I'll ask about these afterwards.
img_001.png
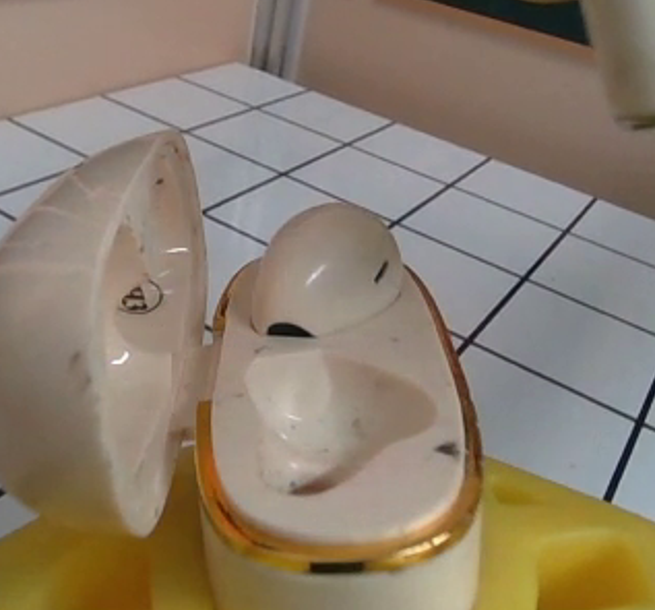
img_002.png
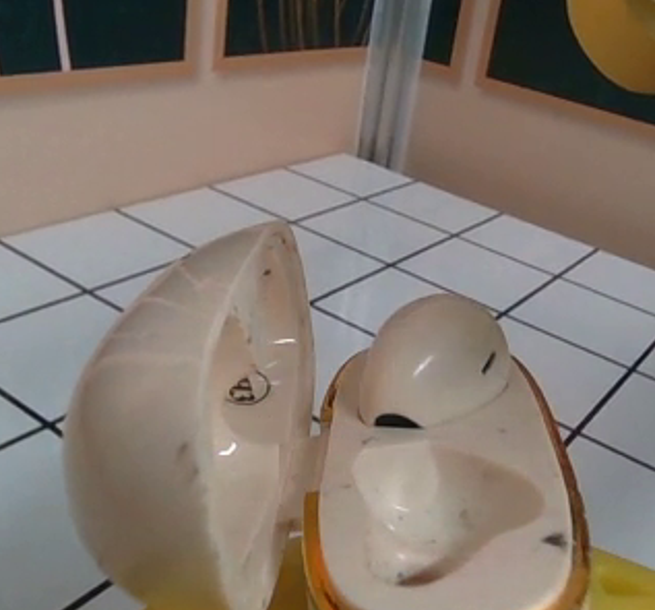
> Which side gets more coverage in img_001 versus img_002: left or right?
right
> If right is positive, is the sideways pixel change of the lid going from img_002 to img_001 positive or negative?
negative
